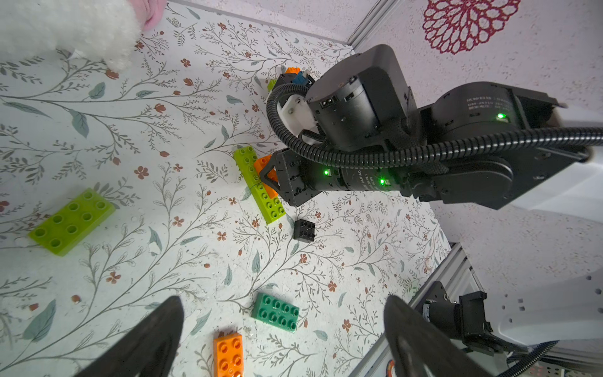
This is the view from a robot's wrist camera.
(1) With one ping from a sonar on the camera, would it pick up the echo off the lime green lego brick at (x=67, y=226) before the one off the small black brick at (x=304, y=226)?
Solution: yes
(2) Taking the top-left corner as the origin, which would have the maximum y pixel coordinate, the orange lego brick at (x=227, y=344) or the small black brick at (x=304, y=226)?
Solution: the orange lego brick
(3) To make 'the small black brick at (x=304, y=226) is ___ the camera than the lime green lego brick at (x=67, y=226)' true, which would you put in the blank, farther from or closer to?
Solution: farther from
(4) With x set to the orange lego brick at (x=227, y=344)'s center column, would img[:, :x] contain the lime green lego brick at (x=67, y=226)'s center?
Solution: yes
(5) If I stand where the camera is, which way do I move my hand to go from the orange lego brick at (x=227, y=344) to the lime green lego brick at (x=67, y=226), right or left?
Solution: left
